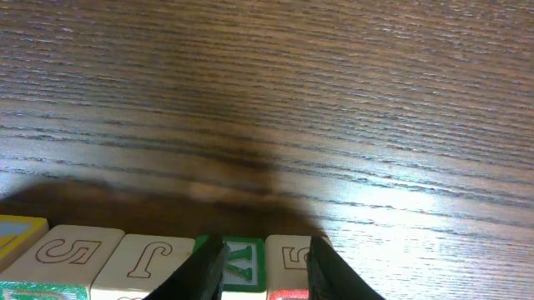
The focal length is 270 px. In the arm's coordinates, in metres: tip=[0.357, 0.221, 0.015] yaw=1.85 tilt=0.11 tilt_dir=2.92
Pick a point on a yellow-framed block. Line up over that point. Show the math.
Yellow-framed block: pixel (22, 229)
Going straight down, the gripper lands at: (261, 212)
Error right in the picture ≈ -0.094 m
Error up in the picture ≈ -0.001 m
Picture right, in the arm's axes = (cos(yaw), sin(yaw)) = (cos(1.85), sin(1.85)) = (-0.276, 0.961)
Picture up, in the arm's axes = (-sin(yaw), cos(yaw)) = (-0.961, -0.276)
Move = error right × picture right + error up × picture up = -0.094 × (-0.276, 0.961) + (-0.001) × (-0.961, -0.276) = (0.027, -0.090) m
New position = tip + move = (0.357, 0.221) + (0.027, -0.090) = (0.384, 0.131) m
Distance to move = √(0.027² + (-0.090)²) = 0.094 m
Lined up before the move (within 0.02 m)? 0.094 ≥ 0.02, so no
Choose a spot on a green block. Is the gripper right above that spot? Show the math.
Green block: pixel (245, 266)
Going straight down, the gripper lands at: (261, 212)
Error right in the picture ≈ -0.007 m
Error up in the picture ≈ -0.013 m
Picture right, in the arm's axes = (cos(yaw), sin(yaw)) = (cos(1.85), sin(1.85)) = (-0.276, 0.961)
Picture up, in the arm's axes = (-sin(yaw), cos(yaw)) = (-0.961, -0.276)
Move = error right × picture right + error up × picture up = -0.007 × (-0.276, 0.961) + (-0.013) × (-0.961, -0.276) = (0.014, -0.003) m
New position = tip + move = (0.357, 0.221) + (0.014, -0.003) = (0.371, 0.218) m
Distance to move = √(0.014² + (-0.003)²) = 0.014 m
Lined up (within 0.02 m)? 0.014 < 0.02, so yes
